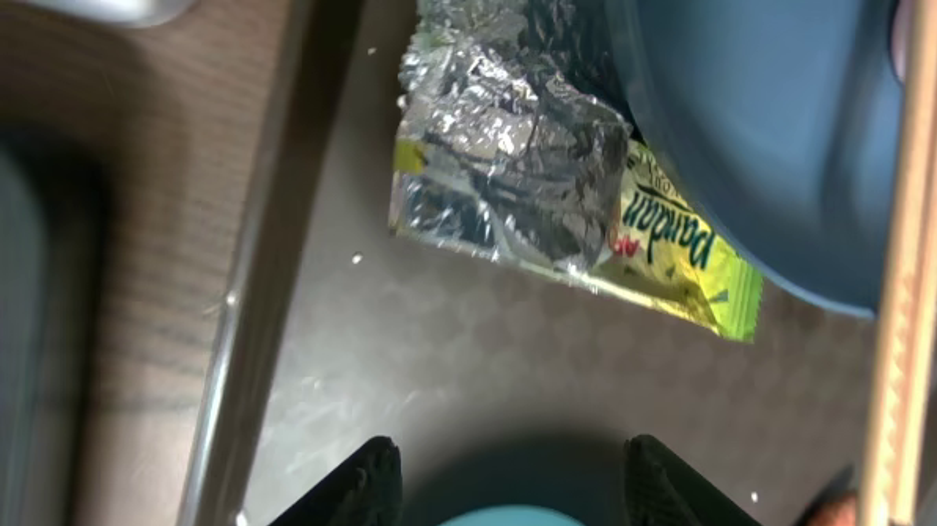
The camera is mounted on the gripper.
If each half of the frame held a separate inventory, which half's inventory, left or right, would be missing the yellow-green snack wrapper?

left

If a wipe transition reveals the image starting from the right edge, is the gripper revealed before or after the yellow-green snack wrapper?

after

